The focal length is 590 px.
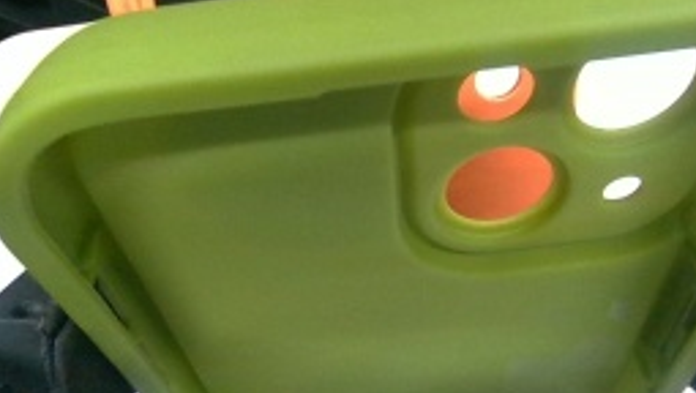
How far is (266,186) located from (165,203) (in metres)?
0.01

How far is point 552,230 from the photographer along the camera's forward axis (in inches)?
2.76

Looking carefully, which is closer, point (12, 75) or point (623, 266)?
point (623, 266)

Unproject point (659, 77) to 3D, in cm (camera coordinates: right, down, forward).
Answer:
(13.2, -5.0, 24.8)

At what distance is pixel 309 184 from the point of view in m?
0.06

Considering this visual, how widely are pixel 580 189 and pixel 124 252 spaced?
52 mm

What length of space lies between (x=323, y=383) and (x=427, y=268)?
2.6 centimetres

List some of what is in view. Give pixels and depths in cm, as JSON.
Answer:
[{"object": "green phone case", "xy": [432, 260], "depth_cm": 7.1}]

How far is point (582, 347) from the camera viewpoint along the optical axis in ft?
0.27

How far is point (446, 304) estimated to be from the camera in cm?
7.5

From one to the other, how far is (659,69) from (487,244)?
0.725 feet

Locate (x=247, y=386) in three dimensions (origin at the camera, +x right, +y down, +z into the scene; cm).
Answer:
(-1.4, 2.7, 8.4)

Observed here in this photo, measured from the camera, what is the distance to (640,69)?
0.25m

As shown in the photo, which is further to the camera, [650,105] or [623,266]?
[650,105]

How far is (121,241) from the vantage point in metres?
0.07

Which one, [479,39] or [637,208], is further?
[637,208]

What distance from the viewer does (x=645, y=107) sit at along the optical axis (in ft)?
0.79

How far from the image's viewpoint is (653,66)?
251mm
